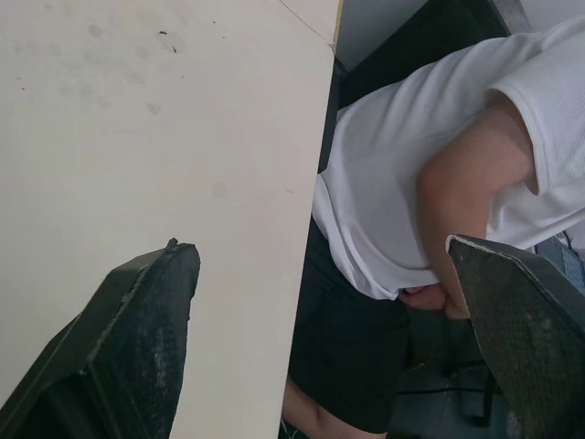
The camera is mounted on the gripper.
Query: what is distance of the white shirt seen at <411, 165> to the camera
Result: about 52.0 cm
Query: From the camera's point of view, how much farther is the spot at <567, 26> than the spot at <40, 18>?
Result: about 27.5 cm
Query: Find the distance between the white shirt seen at <411, 165> and the spot at <186, 295>.
Result: about 48.3 cm
Query: Depth to the spot at <186, 295>, please.
Result: about 9.4 cm
Query: Where along the depth axis is the spot at <324, 420>, counting from the camera?
Result: about 66.5 cm
Query: How far away does the spot at <516, 148> sit from the point where this was shot?
Result: about 41.8 cm
Query: Compute the norm of the vector from the spot at <430, 84> to the spot at <24, 388>.
Result: about 57.7 cm
Query: Estimate the true distance between the spot at <516, 148> and the spot at <567, 26>.
Result: about 19.3 cm
